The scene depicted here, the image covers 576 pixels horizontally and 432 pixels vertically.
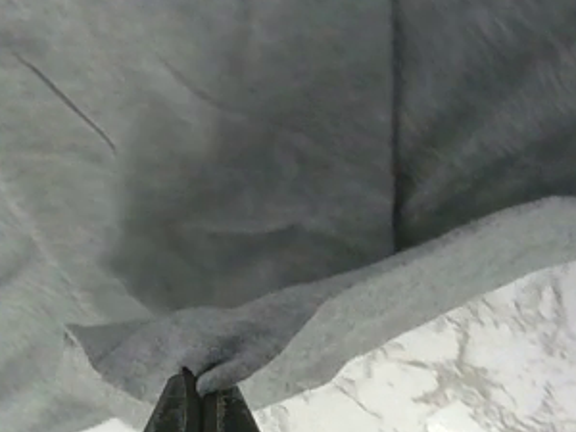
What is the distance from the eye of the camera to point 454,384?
278 mm

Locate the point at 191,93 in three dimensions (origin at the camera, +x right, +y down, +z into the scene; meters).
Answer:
(-0.033, -0.040, 0.252)

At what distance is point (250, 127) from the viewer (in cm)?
25.1

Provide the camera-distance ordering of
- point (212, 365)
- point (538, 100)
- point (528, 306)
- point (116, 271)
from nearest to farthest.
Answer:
point (212, 365) → point (538, 100) → point (528, 306) → point (116, 271)

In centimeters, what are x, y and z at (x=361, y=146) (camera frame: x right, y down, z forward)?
(2.2, -2.1, 24.0)

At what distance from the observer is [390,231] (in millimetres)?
251

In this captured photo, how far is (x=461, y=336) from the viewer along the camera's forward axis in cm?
26.6

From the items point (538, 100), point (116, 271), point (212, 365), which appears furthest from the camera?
point (116, 271)

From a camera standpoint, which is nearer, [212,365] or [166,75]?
[212,365]

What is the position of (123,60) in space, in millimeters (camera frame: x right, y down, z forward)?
(-56, -52, 254)

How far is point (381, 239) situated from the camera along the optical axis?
0.830 feet

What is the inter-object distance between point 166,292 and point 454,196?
124mm

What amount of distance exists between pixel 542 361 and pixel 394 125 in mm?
97

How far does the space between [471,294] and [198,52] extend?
114mm

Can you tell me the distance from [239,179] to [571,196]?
0.347 ft

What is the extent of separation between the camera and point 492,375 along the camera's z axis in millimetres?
270

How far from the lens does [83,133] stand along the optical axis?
0.911 ft

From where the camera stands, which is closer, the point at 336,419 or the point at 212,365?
the point at 212,365

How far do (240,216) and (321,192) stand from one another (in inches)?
1.32

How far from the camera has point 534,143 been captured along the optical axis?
220 mm

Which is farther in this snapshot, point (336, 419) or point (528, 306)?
point (336, 419)

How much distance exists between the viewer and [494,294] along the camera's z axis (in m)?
0.25

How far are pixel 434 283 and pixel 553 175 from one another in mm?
45
